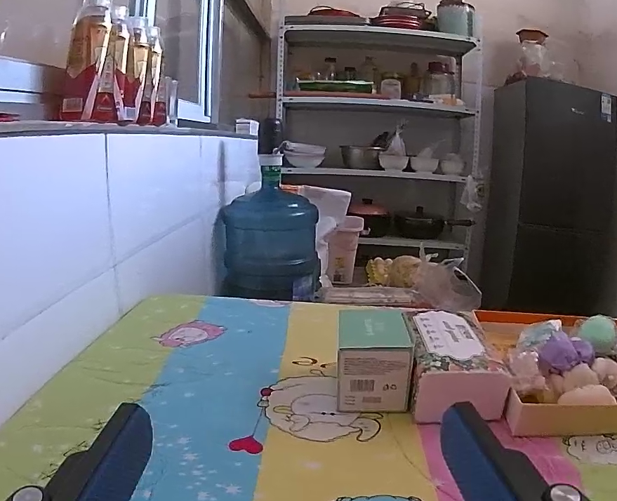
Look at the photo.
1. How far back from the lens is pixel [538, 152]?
approx. 1.81 m
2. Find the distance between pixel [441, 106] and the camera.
approx. 2.01 m
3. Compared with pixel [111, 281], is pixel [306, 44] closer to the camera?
no
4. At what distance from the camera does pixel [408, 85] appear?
approx. 2.25 m
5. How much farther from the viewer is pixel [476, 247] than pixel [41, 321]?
approx. 1.95 m
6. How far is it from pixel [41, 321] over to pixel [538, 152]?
approx. 2.05 m
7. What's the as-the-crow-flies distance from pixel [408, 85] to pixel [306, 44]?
approx. 0.61 m
